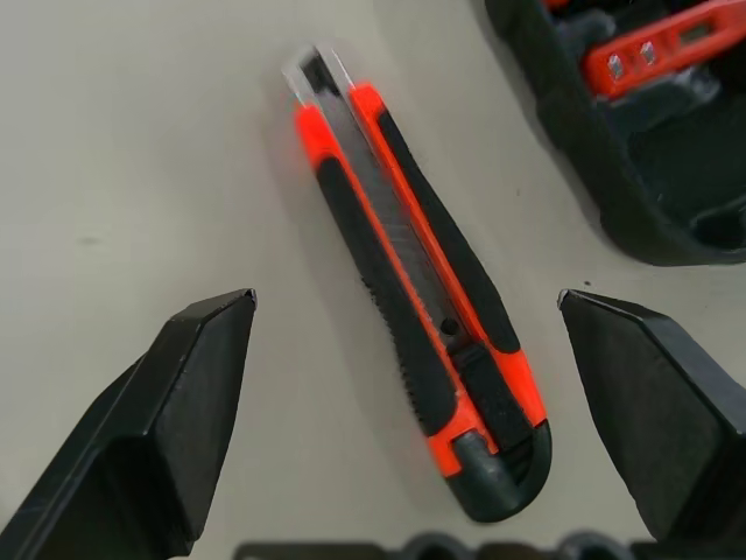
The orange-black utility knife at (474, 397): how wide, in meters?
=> 0.034m
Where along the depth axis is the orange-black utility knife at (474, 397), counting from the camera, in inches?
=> 5.3in
